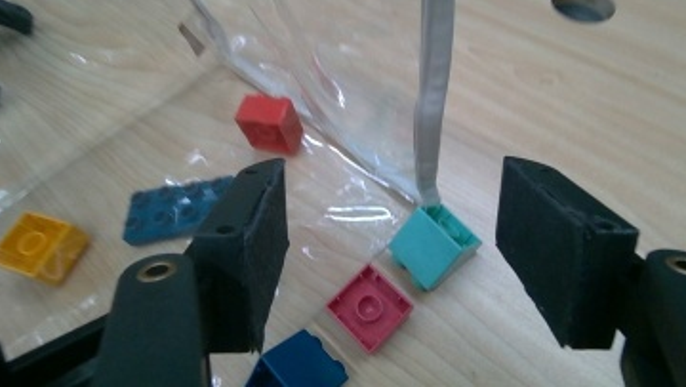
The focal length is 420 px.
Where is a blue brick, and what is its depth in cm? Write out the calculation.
Pixel: (168, 210)
Opposite edges: (173, 184), (183, 235)
Span in pixels = √((183 − 173)² + (235 − 184)²) = 52 px
Real span ≈ 3.2 cm
Distance = focal length × real span / span in pixels = 420 × 3.2 / 52 = 25.8 cm
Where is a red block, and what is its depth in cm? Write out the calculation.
Pixel: (267, 117)
Opposite edges: (236, 121), (301, 127)
Span in pixels = √((301 − 236)² + (127 − 121)²) = 65 px
Real span ≈ 3.9 cm
Distance = focal length × real span / span in pixels = 420 × 3.9 / 65 = 25.2 cm
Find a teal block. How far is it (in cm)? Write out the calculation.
Pixel: (435, 243)
Opposite edges: (407, 222), (453, 267)
Span in pixels = √((453 − 407)² + (267 − 222)²) = 64 px
Real span ≈ 3.1 cm
Distance = focal length × real span / span in pixels = 420 × 3.1 / 64 = 20.3 cm
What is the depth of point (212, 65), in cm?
32.1
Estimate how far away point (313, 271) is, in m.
0.227
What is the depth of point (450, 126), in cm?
27.6
